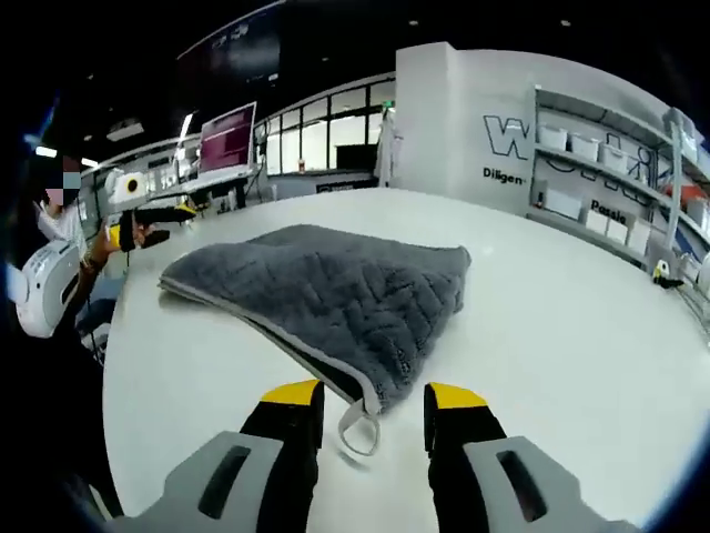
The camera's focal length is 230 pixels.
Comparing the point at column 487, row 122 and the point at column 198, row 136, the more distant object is the point at column 198, row 136.
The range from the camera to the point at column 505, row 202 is 219 centimetres.
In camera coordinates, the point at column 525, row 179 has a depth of 193 centimetres.
